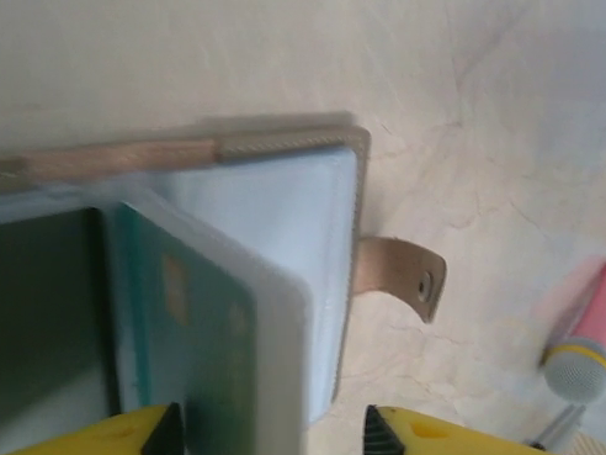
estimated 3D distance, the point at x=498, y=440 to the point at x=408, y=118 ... 0.127 m
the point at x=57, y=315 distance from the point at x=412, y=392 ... 0.196 m
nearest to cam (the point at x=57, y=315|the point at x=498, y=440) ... the point at x=498, y=440
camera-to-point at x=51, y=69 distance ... 0.088 m
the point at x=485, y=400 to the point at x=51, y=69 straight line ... 0.343 m
